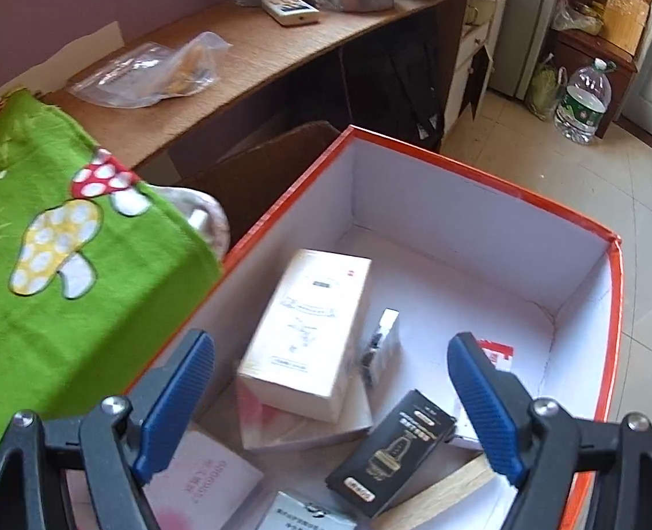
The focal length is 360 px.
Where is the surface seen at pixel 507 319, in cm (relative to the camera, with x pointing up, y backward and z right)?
(-5.1, -28.1, 15.9)

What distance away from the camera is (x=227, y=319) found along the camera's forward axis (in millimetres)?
214

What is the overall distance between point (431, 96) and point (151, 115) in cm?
70.0

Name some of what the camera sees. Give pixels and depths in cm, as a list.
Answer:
- black printed carton (390, 453): 19.3 cm
- tall cream carton (309, 329): 19.7 cm
- pale wooden block (433, 504): 18.4 cm
- pink-and-white carton (203, 493): 17.4 cm
- orange-rimmed white cardboard box (476, 219): 25.7 cm

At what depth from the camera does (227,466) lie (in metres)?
0.187

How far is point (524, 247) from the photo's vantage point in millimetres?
249

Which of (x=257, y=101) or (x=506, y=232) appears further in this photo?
(x=257, y=101)

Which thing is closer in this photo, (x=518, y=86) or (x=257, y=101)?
(x=257, y=101)

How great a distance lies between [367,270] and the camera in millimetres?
219

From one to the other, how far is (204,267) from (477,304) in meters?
0.235

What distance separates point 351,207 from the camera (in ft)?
1.068

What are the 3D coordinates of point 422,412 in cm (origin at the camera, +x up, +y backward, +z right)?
(-9.4, -20.7, 6.1)

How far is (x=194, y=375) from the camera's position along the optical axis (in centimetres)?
10.0

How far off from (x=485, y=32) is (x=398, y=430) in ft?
4.449

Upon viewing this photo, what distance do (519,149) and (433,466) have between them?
4.846ft

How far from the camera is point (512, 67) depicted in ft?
4.532

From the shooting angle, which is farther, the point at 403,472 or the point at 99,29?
the point at 99,29

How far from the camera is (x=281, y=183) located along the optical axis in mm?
463
